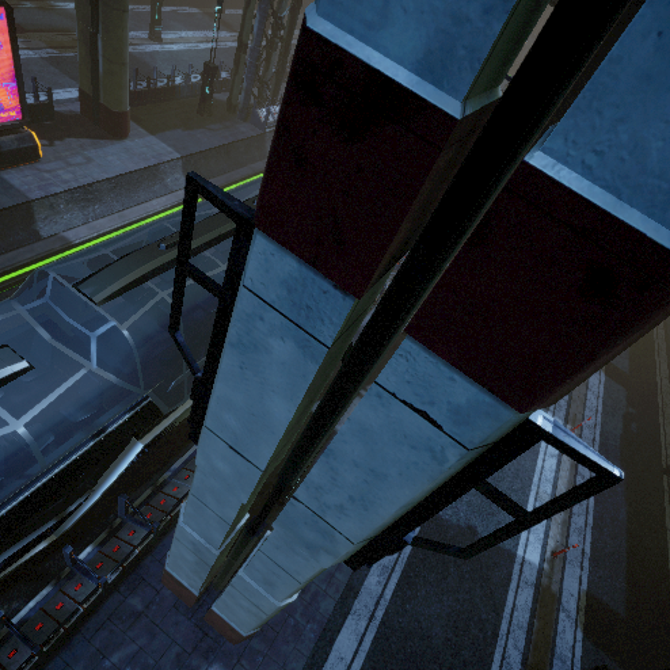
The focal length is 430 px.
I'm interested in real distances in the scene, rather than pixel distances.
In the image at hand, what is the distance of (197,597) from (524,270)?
29.0ft

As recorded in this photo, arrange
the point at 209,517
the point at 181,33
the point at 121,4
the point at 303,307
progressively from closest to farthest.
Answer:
the point at 303,307, the point at 209,517, the point at 121,4, the point at 181,33

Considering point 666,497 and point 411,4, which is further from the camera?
point 666,497

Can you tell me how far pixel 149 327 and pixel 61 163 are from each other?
37.2ft

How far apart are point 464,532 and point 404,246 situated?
38.3 feet

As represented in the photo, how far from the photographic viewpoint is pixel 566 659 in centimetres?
1083

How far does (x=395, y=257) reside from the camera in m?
2.72

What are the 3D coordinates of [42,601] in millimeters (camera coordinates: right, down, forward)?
(-5402, 4925, 8063)

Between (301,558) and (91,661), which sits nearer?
(301,558)

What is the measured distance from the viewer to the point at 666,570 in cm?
1378

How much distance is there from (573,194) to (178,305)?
3.51 meters

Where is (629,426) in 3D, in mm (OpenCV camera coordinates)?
(12396, 3842, 18056)

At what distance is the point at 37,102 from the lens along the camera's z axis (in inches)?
673

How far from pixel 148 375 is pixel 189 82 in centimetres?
2022

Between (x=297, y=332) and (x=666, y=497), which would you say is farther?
(x=666, y=497)

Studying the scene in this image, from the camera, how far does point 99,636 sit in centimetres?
814

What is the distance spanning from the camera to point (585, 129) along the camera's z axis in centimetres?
165

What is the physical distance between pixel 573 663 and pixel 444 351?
42.3ft

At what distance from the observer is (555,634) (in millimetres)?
11194

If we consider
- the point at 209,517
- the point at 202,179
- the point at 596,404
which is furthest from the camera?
the point at 596,404

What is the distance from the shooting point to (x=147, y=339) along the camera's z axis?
9.07 metres

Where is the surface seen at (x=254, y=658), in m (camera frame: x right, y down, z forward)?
(-1.62, 6.51, 8.72)

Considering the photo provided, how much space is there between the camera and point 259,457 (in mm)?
4233
